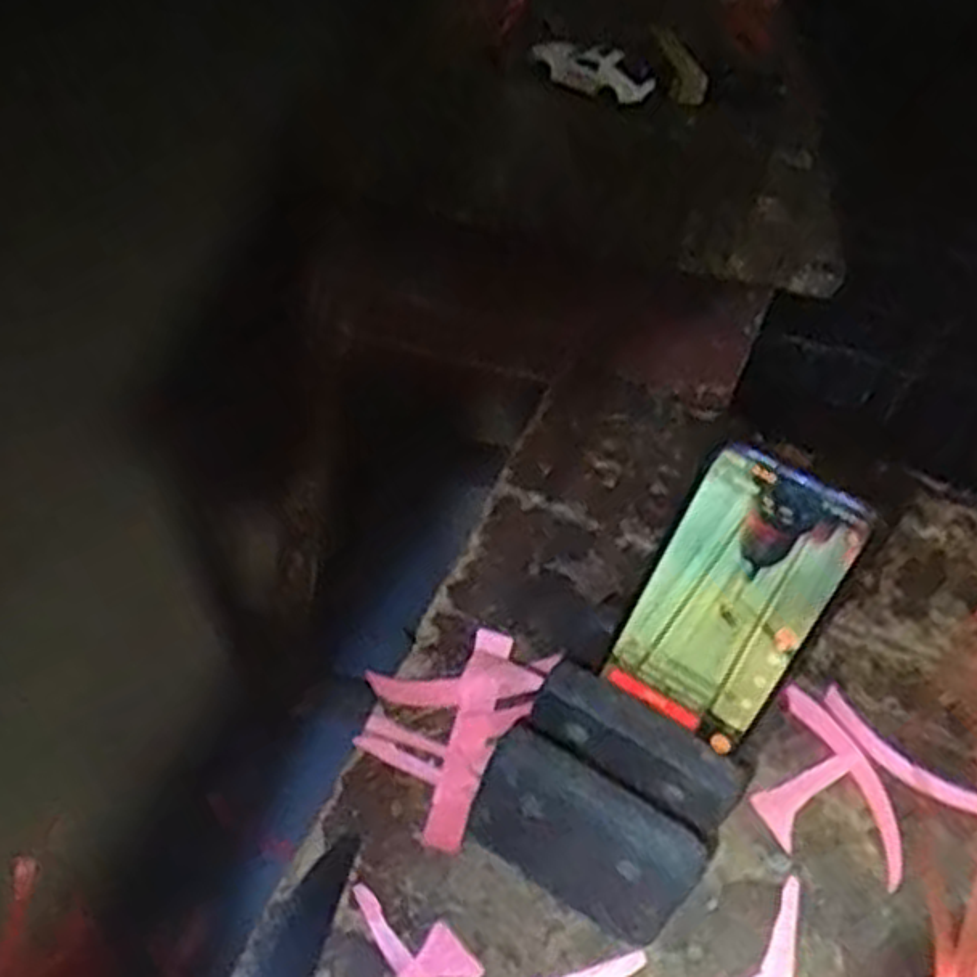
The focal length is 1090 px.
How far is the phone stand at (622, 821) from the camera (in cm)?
52.7
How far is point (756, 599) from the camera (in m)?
0.503
